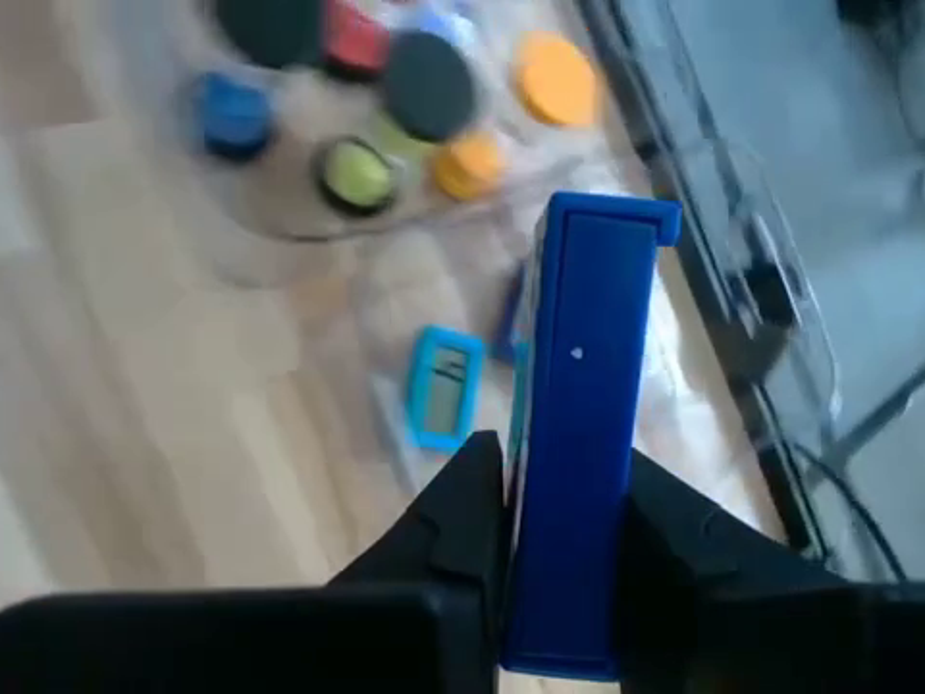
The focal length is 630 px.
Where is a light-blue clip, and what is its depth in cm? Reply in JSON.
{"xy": [440, 388], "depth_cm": 33.0}
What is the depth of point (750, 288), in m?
0.455
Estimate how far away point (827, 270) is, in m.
2.028
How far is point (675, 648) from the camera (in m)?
0.064
